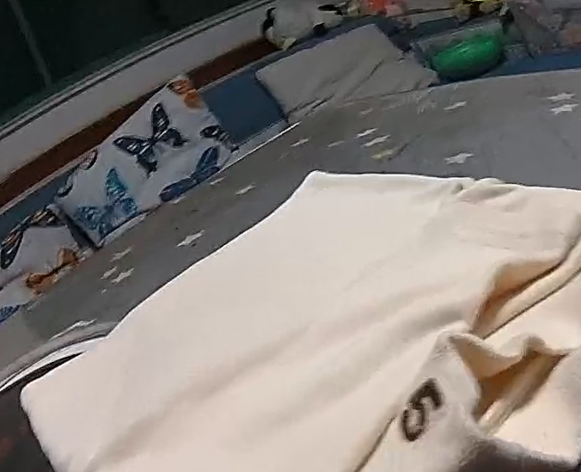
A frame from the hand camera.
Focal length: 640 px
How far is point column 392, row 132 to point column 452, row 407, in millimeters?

470 mm.

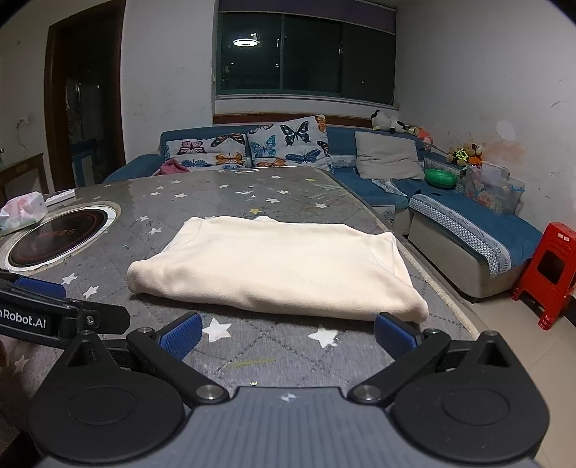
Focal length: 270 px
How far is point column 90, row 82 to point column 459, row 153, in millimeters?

4495 mm.

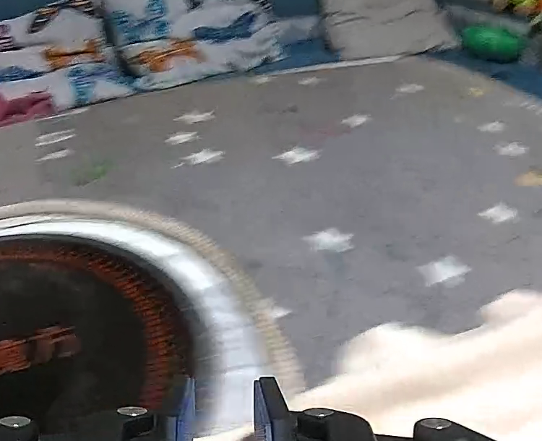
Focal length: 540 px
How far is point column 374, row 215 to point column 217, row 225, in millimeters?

97 mm.

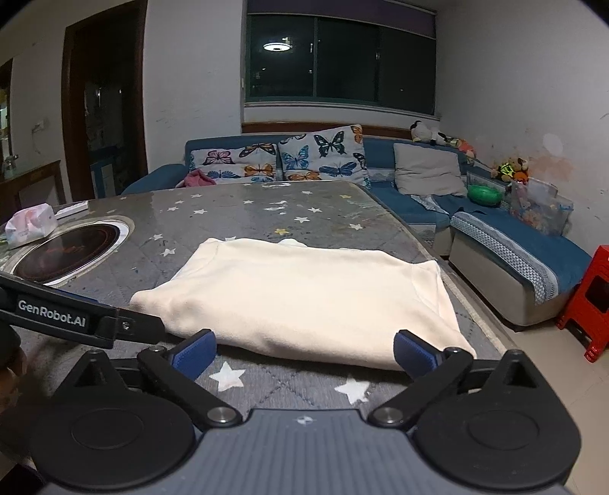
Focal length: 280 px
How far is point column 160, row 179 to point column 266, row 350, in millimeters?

1529 mm.

